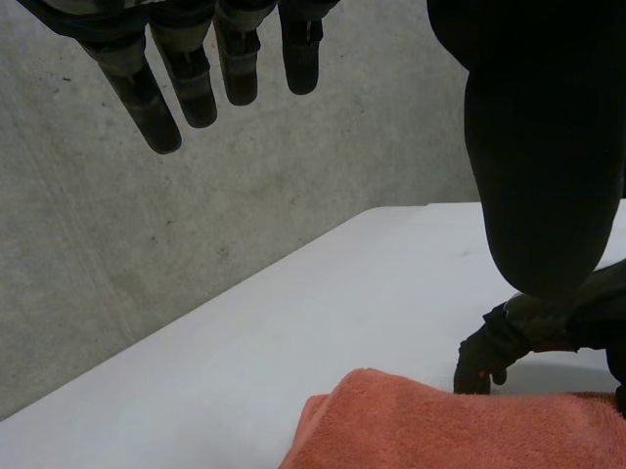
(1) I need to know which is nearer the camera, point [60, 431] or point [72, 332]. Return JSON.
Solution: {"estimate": "point [60, 431]"}
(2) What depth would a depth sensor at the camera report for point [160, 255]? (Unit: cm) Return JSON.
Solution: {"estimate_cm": 67.7}
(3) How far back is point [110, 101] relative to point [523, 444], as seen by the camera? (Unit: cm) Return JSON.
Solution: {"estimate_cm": 37.8}
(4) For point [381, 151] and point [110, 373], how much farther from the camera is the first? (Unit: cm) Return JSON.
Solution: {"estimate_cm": 48.3}
